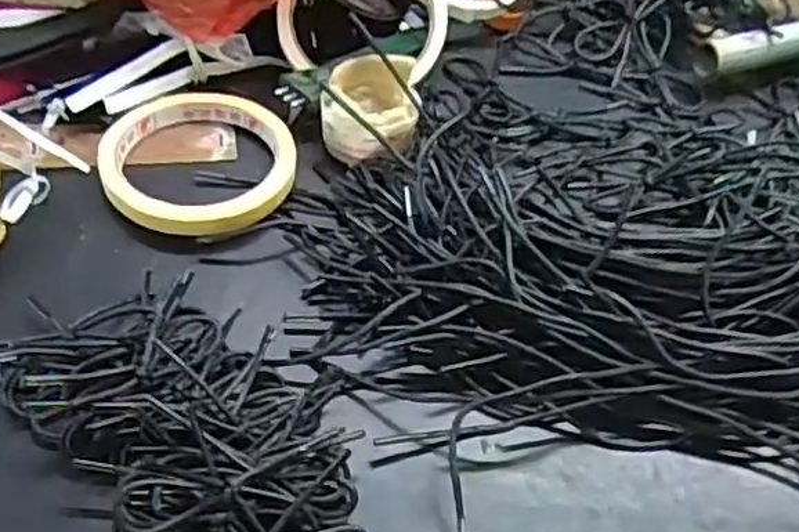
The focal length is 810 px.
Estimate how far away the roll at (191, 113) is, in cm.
39.7
